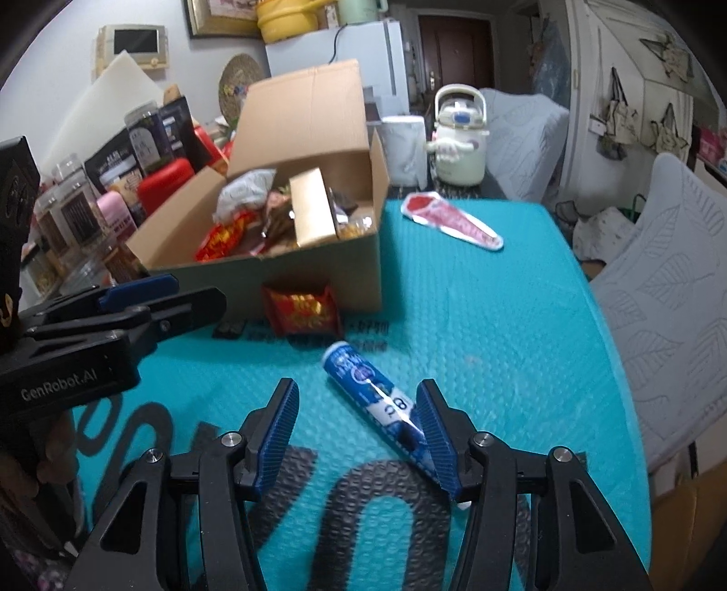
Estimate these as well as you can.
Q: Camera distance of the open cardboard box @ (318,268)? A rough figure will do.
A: The open cardboard box @ (318,268) sits about 0.22 m away.
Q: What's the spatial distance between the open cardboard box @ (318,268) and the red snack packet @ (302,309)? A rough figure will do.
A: Best guess: 0.03 m.
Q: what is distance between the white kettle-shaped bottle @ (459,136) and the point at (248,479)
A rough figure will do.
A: Around 0.50 m, point to point.
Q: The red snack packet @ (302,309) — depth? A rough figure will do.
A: Looks like 0.22 m.
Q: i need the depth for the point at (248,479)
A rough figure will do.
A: About 0.06 m.
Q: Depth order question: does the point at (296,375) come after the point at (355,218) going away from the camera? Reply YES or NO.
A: NO
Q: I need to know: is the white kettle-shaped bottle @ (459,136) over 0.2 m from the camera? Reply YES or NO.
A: YES
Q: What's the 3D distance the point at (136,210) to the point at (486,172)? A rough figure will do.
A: My estimate is 0.71 m.
